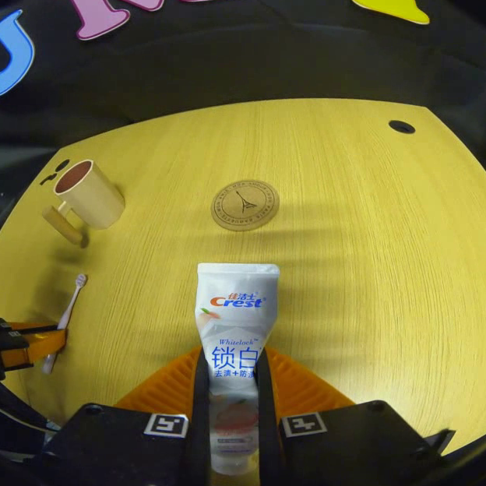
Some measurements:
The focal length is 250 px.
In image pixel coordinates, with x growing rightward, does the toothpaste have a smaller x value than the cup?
no

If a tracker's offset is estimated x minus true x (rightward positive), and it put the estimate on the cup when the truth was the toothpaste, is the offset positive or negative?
negative

